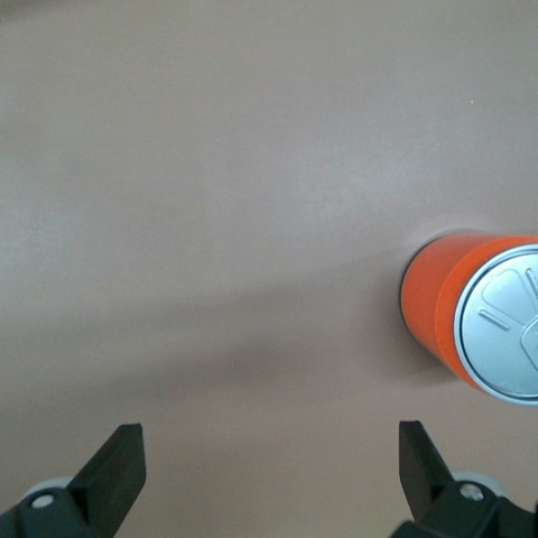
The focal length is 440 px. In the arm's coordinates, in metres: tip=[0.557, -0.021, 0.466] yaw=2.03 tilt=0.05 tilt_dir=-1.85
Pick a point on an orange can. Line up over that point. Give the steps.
Orange can: pixel (516, 311)
Going straight down, the gripper lands at: (301, 284)
Gap right in the picture ≈ 0.216 m
Gap up in the picture ≈ -0.005 m
Picture right, in the arm's axes = (cos(yaw), sin(yaw)) = (cos(2.03), sin(2.03)) = (-0.443, 0.896)
Picture up, in the arm's axes = (-sin(yaw), cos(yaw)) = (-0.896, -0.443)
Move = gap right × picture right + gap up × picture up = 0.216 × (-0.443, 0.896) + (-0.005) × (-0.896, -0.443) = (-0.091, 0.196) m
Goal = tip + move = (0.557, -0.021) + (-0.091, 0.196) = (0.466, 0.175) m
Distance to move = √((-0.091)² + 0.196²) = 0.216 m
Lined up already (within 0.02 m)? 0.216 ≥ 0.02, so no
